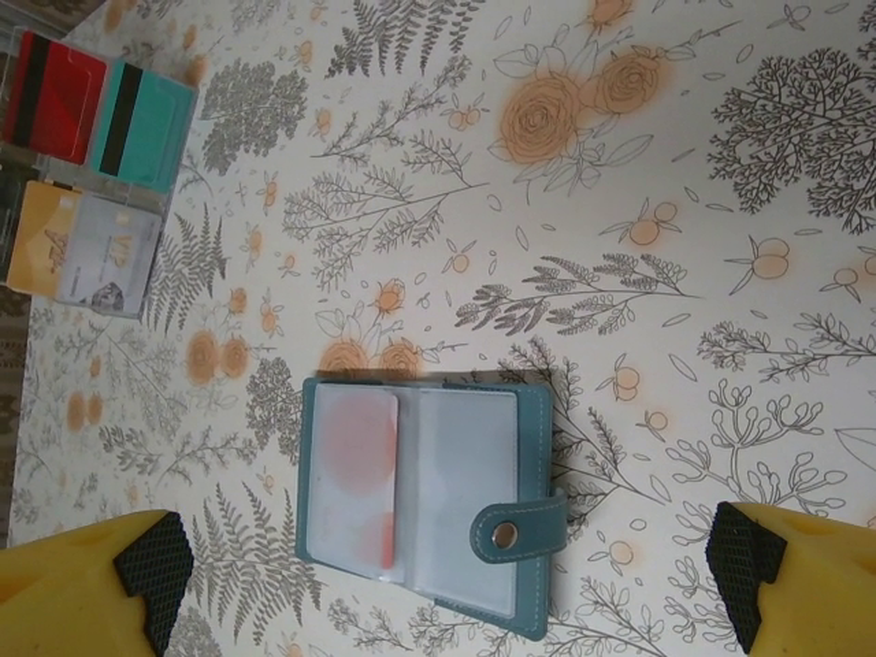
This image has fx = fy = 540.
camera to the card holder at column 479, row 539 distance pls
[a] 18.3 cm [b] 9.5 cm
[a]

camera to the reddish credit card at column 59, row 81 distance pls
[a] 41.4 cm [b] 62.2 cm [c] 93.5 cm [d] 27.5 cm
[a]

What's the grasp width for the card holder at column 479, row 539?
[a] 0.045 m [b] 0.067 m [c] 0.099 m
[c]

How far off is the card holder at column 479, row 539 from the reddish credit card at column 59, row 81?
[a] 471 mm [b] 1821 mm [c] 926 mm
[a]

